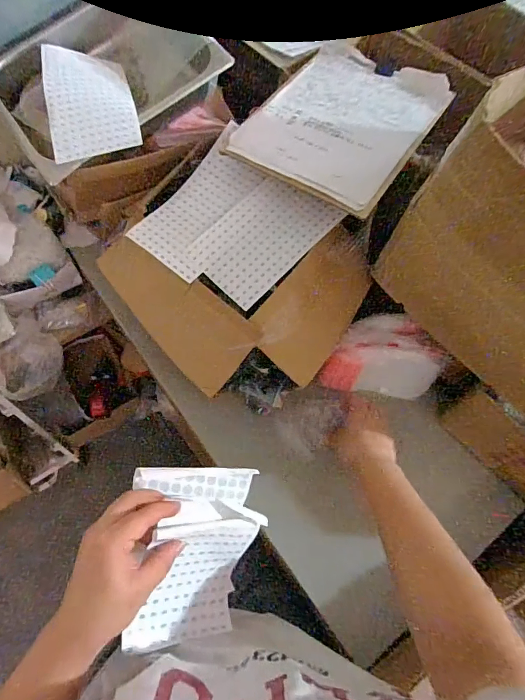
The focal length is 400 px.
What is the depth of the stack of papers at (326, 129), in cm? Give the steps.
Edge pixels: (436, 72), (336, 207)
Actual size ≈ 24.7 cm
Size in the image = √((436 − 336)² + (207 − 72)²) = 168 px
Distance from the camera = focal length × actual size / size in the image = 400 × 24.7 / 168 = 58.8 cm
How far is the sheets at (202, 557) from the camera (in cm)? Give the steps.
Edge pixels: (165, 466), (165, 648)
Actual size ≈ 18.3 cm
Size in the image = 648 − 466 = 182 px
Distance from the camera = focal length × actual size / size in the image = 400 × 18.3 / 182 = 40.2 cm
